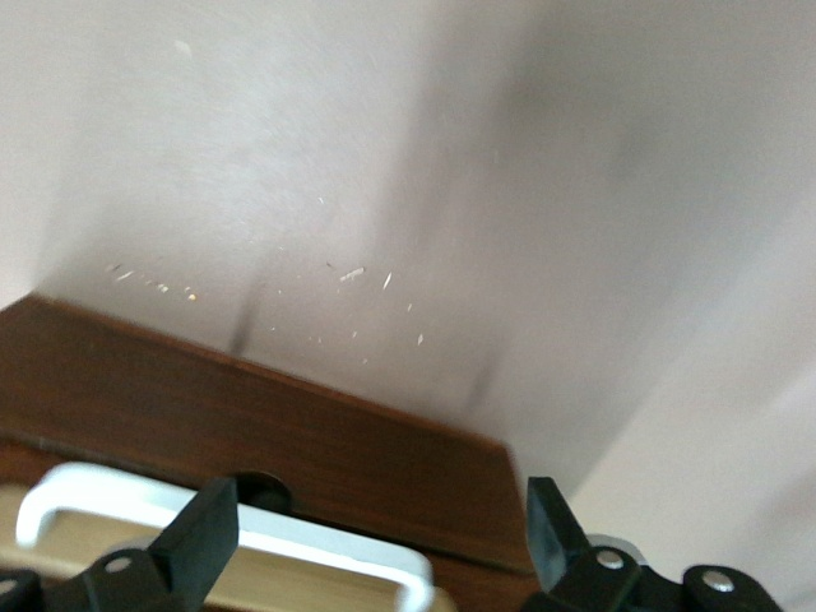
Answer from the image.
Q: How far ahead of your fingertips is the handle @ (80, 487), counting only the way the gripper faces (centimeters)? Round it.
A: approximately 2 centimeters
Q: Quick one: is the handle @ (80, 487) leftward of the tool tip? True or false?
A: true
